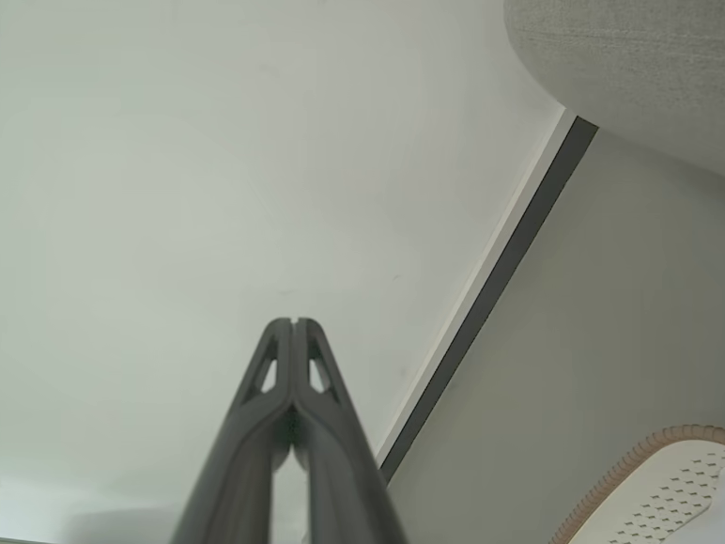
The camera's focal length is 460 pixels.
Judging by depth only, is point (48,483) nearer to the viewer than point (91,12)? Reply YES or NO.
NO
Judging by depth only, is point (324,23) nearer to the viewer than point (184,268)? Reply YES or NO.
YES
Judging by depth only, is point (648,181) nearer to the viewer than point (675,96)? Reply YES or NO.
NO
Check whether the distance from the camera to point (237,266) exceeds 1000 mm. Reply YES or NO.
NO
